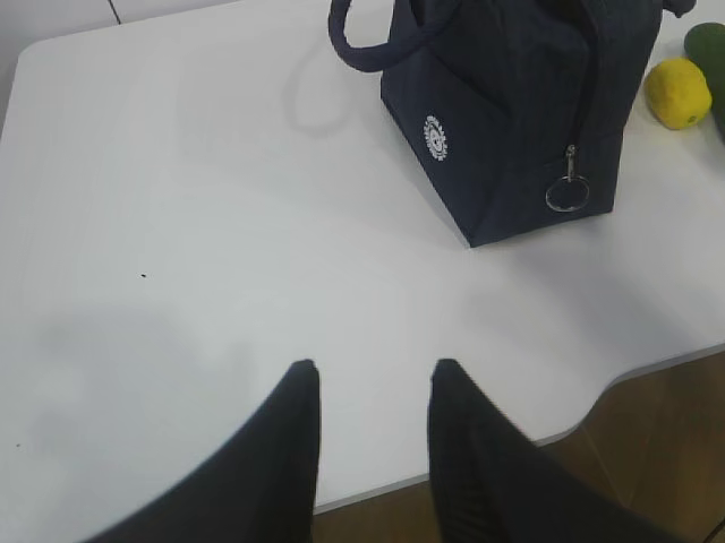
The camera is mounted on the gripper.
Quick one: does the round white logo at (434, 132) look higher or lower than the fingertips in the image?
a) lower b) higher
b) higher
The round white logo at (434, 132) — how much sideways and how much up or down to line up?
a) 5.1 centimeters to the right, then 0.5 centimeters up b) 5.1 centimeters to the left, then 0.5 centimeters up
a) 5.1 centimeters to the right, then 0.5 centimeters up
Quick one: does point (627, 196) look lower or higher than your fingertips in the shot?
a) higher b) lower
a) higher
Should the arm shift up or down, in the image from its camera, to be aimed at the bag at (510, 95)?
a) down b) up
b) up
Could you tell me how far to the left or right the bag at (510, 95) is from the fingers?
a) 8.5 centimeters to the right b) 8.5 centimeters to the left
a) 8.5 centimeters to the right
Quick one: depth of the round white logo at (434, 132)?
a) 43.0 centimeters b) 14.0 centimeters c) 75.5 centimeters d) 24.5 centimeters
a) 43.0 centimeters
